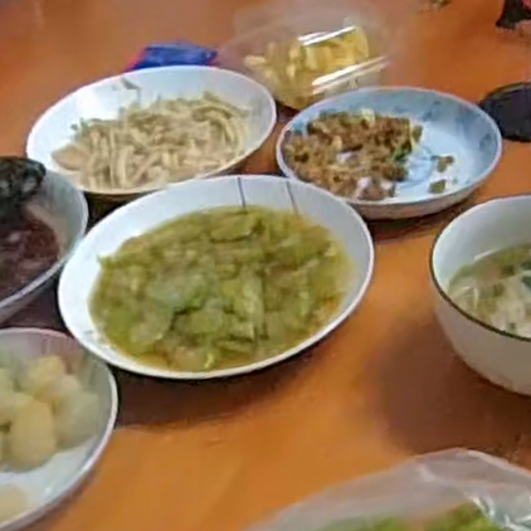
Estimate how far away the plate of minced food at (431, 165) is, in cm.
71.7
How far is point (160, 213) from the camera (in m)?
0.59
